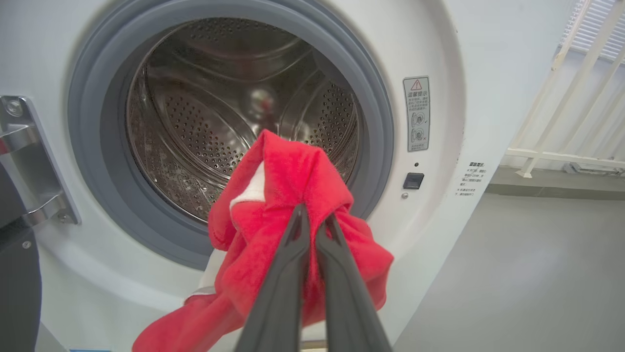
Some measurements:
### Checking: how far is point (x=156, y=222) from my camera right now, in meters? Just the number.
0.29

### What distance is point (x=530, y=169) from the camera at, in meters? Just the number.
1.35

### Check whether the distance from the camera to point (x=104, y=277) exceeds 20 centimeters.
Yes

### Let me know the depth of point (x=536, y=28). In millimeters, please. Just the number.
202

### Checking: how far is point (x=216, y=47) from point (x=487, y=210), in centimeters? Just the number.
127

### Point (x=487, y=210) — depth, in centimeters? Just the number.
110

